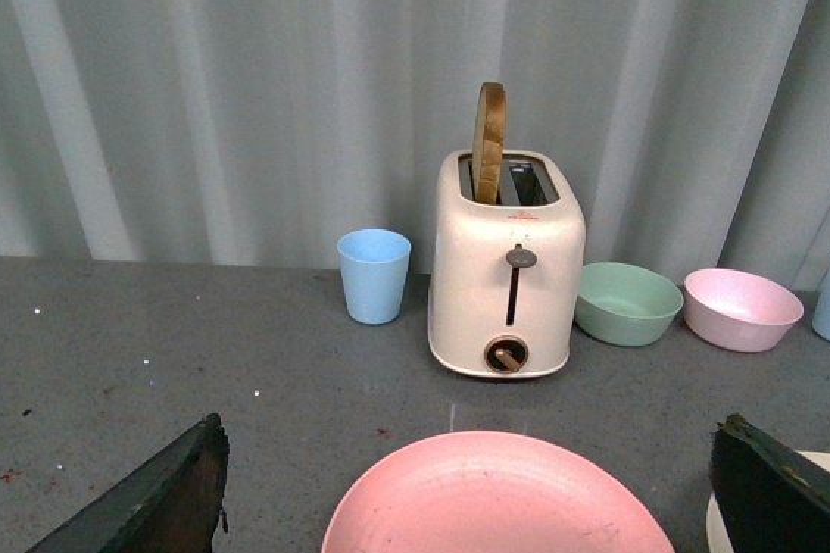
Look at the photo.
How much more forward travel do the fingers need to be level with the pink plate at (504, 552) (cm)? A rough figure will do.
19 centimeters
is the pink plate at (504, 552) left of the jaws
no
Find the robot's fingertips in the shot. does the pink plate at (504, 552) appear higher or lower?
lower
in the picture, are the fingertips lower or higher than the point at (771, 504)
higher
